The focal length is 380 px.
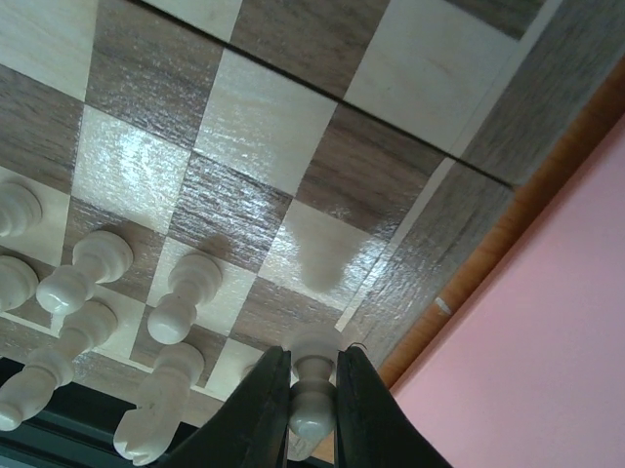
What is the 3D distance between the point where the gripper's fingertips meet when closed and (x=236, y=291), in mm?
42

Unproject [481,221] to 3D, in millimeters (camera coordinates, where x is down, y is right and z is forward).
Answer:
(-3, 47, 107)

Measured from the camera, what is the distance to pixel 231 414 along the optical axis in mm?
60

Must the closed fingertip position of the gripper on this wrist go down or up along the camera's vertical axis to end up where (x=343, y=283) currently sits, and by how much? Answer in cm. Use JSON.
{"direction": "up", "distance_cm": 1.8}

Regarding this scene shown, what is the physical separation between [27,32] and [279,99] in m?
0.065

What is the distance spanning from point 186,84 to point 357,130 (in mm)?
45

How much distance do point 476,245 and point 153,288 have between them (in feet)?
0.339

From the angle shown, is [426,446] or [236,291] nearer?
[426,446]

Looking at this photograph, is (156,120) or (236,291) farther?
(236,291)

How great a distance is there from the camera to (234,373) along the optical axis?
144 millimetres

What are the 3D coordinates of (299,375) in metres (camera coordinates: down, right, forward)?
(0.035, -0.003, 0.093)

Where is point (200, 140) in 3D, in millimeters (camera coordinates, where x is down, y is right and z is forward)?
(-25, -30, 103)

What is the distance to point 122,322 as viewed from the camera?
13.6 cm

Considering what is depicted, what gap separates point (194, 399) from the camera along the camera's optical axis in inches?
6.02

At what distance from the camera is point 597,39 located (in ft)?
0.280

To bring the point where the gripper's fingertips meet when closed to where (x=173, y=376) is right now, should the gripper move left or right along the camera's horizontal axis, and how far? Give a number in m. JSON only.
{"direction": "left", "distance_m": 0.048}

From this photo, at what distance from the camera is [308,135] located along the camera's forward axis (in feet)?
0.328

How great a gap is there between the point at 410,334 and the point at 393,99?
9.9 cm

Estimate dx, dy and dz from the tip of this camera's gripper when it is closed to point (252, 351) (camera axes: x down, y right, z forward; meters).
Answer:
(0.009, -0.023, 0.042)

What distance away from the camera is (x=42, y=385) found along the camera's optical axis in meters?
0.107

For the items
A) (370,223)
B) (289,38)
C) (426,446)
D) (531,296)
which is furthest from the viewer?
(531,296)

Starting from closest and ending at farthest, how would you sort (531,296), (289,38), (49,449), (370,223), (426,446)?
(426,446)
(289,38)
(370,223)
(531,296)
(49,449)

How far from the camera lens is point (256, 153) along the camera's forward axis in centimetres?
10.4

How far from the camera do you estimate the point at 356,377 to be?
0.073 metres

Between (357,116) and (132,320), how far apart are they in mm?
104

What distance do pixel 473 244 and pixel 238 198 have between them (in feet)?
0.227

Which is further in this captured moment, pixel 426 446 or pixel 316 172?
pixel 316 172
